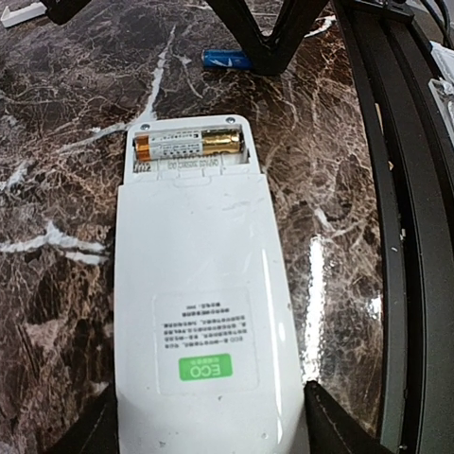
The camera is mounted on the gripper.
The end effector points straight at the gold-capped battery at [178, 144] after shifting 1 centimetre left and 7 centimetres up.
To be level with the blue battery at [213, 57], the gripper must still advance 13 centimetres.
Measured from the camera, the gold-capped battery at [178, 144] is 13 centimetres away.
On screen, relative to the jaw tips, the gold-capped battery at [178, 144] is higher.
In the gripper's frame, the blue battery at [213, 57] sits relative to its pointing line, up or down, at 11 centimetres up.
